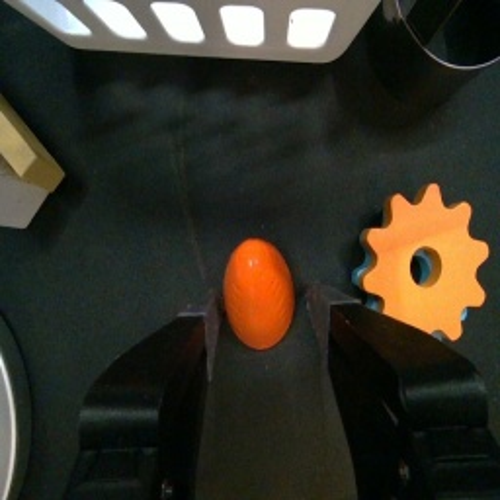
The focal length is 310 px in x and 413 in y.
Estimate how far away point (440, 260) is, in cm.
12.5
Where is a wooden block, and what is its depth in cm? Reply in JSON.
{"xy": [20, 147], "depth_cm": 12.9}
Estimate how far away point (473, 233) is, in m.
0.138
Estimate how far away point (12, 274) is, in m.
0.155
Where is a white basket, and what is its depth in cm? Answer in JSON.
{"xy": [276, 30], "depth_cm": 11.3}
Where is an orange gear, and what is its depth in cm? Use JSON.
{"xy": [428, 237], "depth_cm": 12.4}
